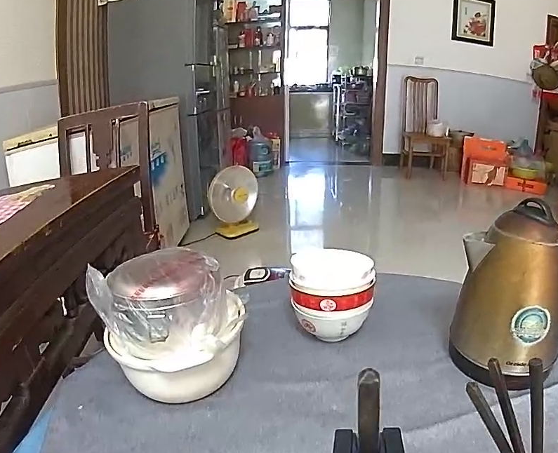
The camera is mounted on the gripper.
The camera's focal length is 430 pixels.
Input: is the surface at (85, 26) further away than 4 meters from cam
(A) No
(B) Yes
Output: A
Input: What is the direct line distance between the surface at (210, 149) and the surface at (216, 13)?
(A) 1.27 meters
(B) 0.60 meters
Output: A
Input: Quick check: how far is the surface at (448, 346) from the surface at (486, 92)?
(A) 4.59 meters
(B) 9.32 meters
Output: A
Input: How much farther from the viewer is the surface at (486, 92) than the surface at (210, 149)?
(A) 0.99 meters
(B) 0.45 meters
Output: A
Input: How far is the surface at (252, 130) from the surface at (107, 80)?
(A) 1.81 meters
(B) 6.87 meters
(C) 3.53 meters
(D) 13.39 meters
Output: A
